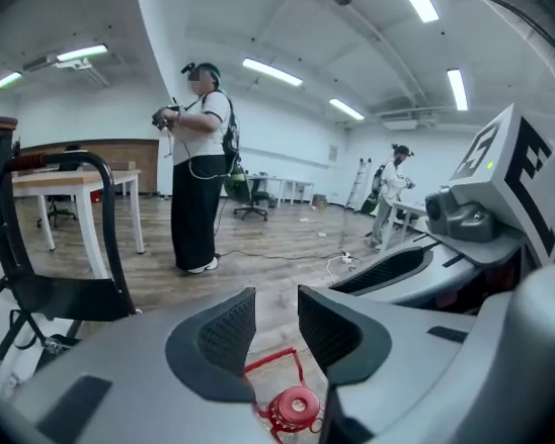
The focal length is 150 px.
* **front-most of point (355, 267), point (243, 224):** point (355, 267)
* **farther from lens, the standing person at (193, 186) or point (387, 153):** point (387, 153)
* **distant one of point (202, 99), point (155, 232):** point (155, 232)
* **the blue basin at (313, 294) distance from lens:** blue basin not visible
